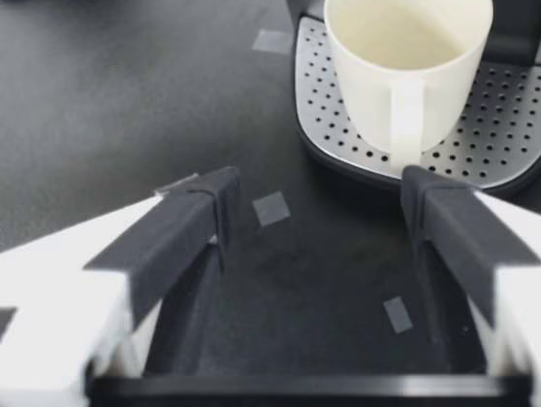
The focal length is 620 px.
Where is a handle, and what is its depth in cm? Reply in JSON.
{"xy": [408, 91], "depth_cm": 28.1}
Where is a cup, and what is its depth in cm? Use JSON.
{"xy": [408, 16], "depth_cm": 33.9}
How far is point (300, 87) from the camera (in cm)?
38.0
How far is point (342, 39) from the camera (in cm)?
31.9
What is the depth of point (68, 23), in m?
0.473
